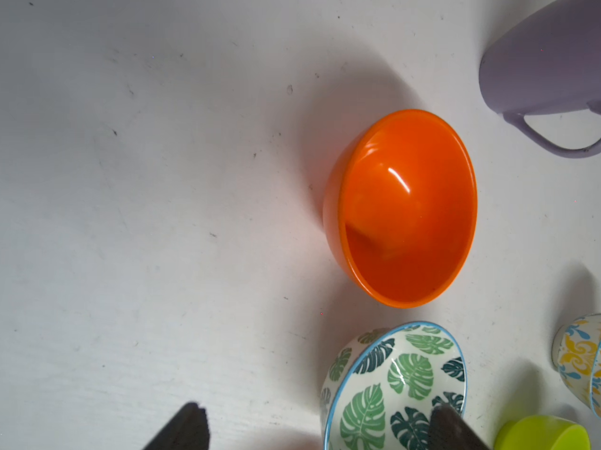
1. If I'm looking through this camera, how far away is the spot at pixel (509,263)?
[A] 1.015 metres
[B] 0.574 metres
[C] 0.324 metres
C
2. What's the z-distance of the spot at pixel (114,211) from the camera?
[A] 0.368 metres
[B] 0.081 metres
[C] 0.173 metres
C
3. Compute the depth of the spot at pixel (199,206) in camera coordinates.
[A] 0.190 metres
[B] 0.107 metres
A
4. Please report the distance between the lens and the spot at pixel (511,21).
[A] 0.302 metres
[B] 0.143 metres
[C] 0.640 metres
A
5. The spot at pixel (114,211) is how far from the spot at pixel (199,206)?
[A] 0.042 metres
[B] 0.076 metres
A
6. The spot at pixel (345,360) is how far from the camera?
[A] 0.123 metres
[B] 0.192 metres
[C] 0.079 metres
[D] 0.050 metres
B
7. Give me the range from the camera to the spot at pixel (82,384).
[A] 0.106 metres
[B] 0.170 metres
B
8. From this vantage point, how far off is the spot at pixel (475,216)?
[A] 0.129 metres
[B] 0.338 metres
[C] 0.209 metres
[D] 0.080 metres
C
